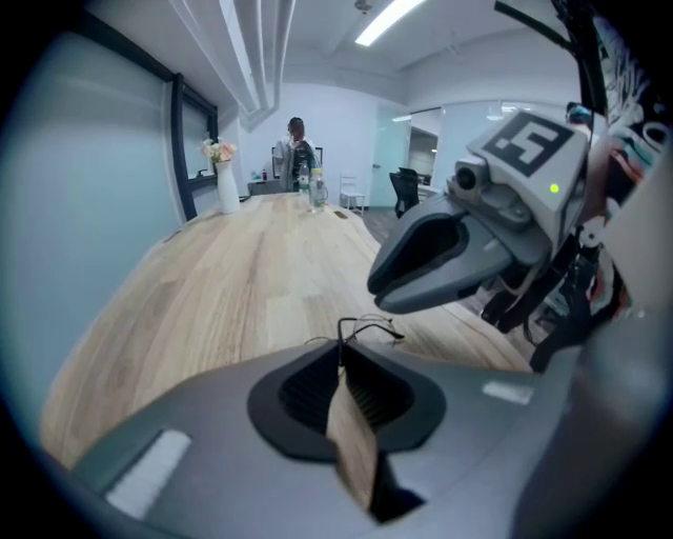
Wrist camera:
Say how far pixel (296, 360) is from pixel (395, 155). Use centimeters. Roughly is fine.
454
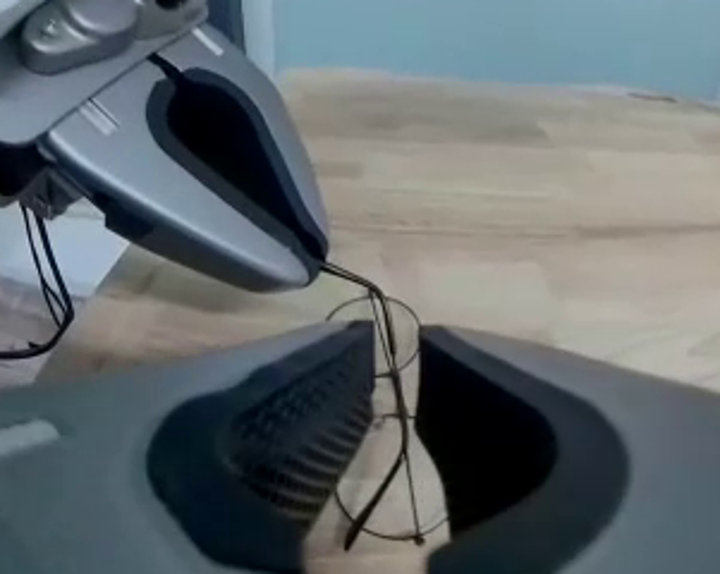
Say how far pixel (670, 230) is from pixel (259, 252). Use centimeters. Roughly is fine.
34
